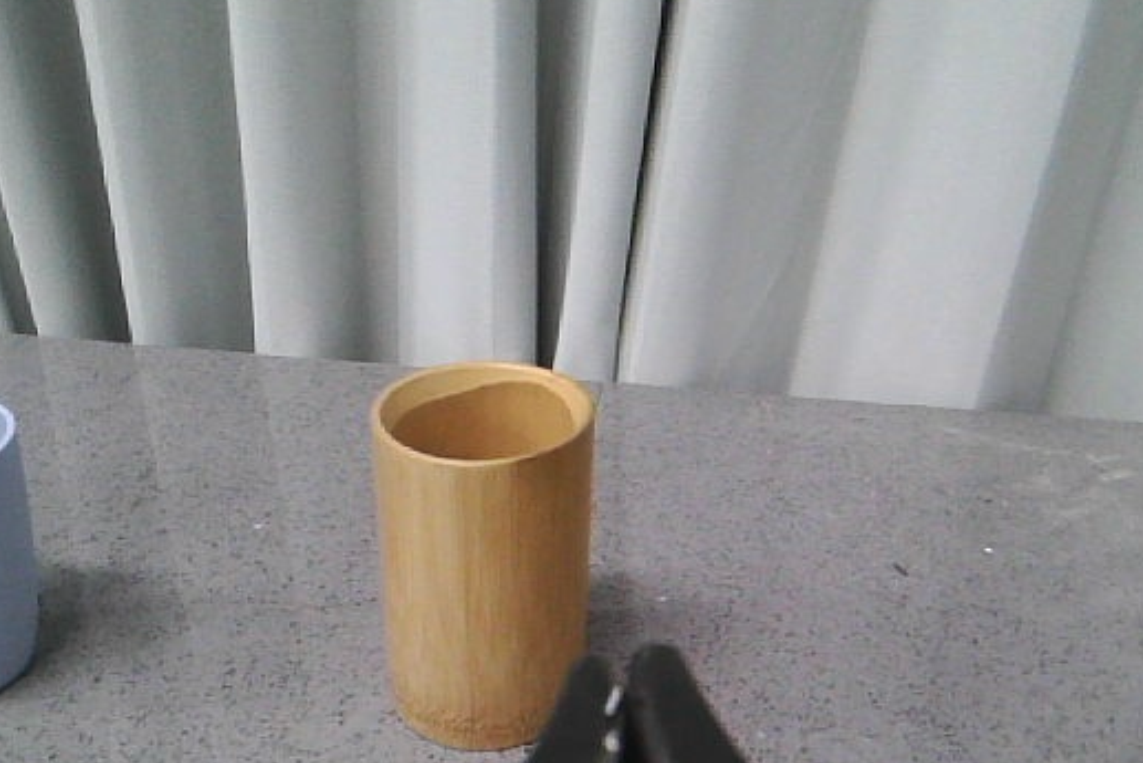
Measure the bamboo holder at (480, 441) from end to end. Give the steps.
True size ≈ 14.7 cm
Edge pixels: (483, 363), (483, 748)
Size in the image = 748 − 363 = 385 px
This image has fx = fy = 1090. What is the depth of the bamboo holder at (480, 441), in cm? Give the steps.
Depth = focal length × true size / size in the image = 1090 × 14.7 / 385 = 41.6 cm
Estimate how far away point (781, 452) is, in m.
0.64
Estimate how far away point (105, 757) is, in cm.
40.7
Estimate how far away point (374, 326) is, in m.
0.75
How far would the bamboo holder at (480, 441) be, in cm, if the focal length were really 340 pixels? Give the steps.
Depth = focal length × true size / size in the image = 340 × 14.7 / 385 = 13.0 cm
